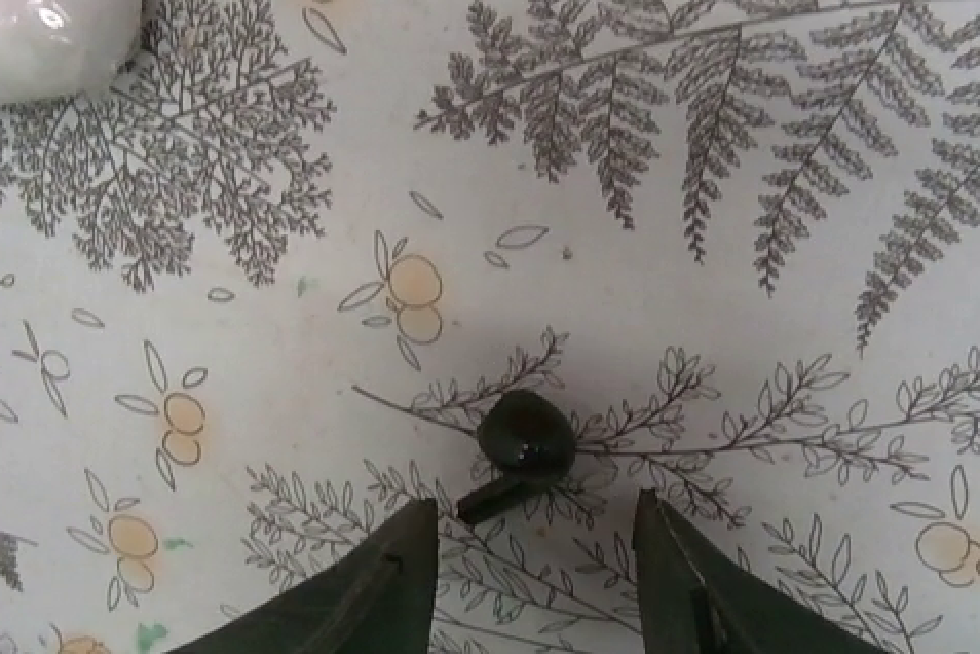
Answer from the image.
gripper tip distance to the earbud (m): 0.017
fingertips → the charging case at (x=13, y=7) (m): 0.119
